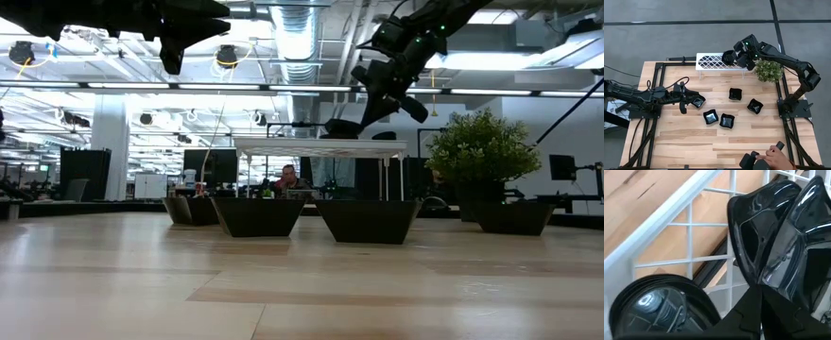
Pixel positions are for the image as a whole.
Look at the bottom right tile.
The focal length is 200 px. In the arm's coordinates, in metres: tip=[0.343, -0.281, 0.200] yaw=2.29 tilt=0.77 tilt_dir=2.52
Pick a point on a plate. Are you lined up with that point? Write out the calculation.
Plate: pixel (786, 239)
Spot straight below the gripper: (642, 250)
Offset right in the image ≈ 0.030 m
Offset up in the image ≈ 0.027 m
Image right, in the arm's axes = (cos(yaw), sin(yaw)) = (cos(2.29), sin(2.29)) = (-0.659, 0.752)
Image up, in the arm's axes = (-sin(yaw), cos(yaw)) = (-0.752, -0.659)
Move = offset right × image right + offset up × image up = 0.030 × (-0.659, 0.752) + 0.027 × (-0.752, -0.659) = (-0.040, 0.005) m
New position = tip + move = (0.343, -0.281) + (-0.040, 0.005) = (0.303, -0.276) m
Distance to move = √((-0.040)² + 0.005²) = 0.040 m
Lined up (within 0.02 m)? 0.040 ≥ 0.02, so no
